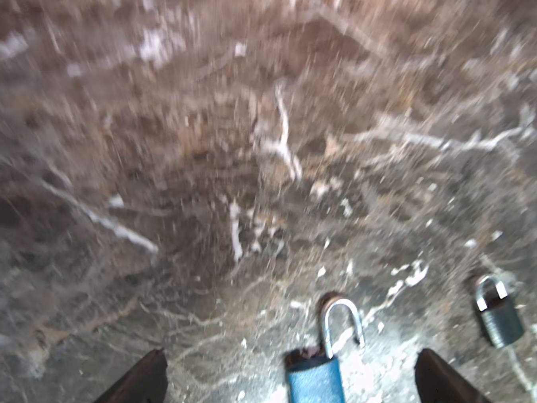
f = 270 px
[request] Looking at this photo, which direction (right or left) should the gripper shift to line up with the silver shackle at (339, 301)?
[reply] right
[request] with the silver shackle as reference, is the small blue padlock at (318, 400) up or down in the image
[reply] down
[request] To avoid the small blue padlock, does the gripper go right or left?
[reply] left
